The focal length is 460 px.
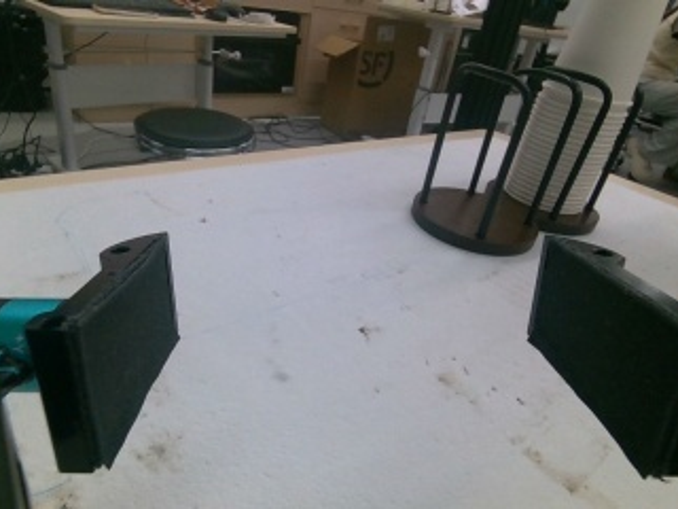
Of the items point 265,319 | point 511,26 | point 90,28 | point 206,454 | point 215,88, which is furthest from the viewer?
point 215,88

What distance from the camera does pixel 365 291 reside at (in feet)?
0.98

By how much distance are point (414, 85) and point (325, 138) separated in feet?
2.03

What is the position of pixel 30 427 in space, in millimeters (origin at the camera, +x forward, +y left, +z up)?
(176, 124, -69)

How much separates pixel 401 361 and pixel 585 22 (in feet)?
1.09

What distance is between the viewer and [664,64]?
268.6 cm

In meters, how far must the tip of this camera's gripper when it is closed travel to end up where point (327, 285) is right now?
0.18

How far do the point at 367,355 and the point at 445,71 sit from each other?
105.11 inches

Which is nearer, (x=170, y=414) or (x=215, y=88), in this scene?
(x=170, y=414)

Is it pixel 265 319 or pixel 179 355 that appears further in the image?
pixel 265 319

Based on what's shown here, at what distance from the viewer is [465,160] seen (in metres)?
0.58

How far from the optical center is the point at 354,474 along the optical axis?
7.33 inches

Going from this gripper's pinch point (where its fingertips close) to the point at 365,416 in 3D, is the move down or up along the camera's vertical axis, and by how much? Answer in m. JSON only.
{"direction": "down", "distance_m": 0.067}

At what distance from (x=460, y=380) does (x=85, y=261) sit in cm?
23.0

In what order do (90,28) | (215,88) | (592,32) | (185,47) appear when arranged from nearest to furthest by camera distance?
(592,32) < (90,28) < (185,47) < (215,88)

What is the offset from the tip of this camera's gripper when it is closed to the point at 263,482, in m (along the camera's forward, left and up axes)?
(0.062, 0.032, -0.081)

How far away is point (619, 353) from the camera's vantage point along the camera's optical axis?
78mm

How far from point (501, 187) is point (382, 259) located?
10.4cm

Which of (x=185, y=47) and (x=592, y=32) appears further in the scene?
(x=185, y=47)

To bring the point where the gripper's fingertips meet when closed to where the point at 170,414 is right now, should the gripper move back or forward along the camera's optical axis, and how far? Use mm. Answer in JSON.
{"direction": "forward", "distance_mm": 80}

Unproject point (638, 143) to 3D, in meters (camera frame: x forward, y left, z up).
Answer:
(3.019, -1.899, 0.707)

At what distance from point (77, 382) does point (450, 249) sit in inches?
13.07

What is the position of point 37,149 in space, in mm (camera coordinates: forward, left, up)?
(1849, 1270, 441)

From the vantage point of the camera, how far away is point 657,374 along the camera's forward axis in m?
0.07

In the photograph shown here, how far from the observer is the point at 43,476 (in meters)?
0.16

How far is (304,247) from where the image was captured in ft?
1.10

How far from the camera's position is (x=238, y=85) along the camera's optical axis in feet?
9.05
